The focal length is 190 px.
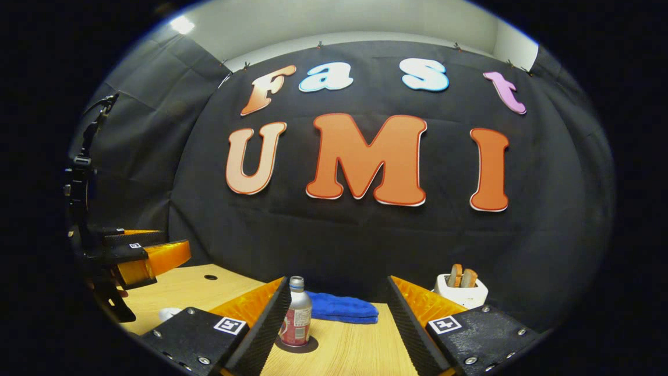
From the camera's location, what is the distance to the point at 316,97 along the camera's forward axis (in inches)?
28.51

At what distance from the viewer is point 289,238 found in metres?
0.622

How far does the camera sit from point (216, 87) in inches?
43.01

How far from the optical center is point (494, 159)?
0.450 metres

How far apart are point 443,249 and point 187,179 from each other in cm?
128.2

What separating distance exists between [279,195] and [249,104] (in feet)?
2.146

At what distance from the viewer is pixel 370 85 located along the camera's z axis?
668mm

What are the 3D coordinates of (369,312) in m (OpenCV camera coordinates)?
(0.102, 0.403, 0.416)

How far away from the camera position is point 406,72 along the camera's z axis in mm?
639

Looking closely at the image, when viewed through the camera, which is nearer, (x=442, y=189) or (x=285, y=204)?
(x=442, y=189)

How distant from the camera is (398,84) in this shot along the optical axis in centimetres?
63.1

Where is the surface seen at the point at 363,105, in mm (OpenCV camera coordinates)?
(112, -363, 649)

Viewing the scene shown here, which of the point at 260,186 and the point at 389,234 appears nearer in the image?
the point at 389,234

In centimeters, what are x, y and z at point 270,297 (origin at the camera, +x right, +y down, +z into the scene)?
(-4.4, 8.3, 10.1)

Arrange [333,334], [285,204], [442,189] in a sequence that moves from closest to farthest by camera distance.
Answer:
[333,334]
[442,189]
[285,204]

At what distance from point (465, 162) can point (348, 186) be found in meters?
0.404

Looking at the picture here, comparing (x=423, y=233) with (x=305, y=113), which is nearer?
(x=423, y=233)

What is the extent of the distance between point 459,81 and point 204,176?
4.413 feet

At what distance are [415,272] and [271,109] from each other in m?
0.961

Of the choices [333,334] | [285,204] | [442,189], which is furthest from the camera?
[285,204]

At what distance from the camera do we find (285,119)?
0.737m

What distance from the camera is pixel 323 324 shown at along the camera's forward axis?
38.3 centimetres

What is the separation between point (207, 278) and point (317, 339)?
49.6 centimetres
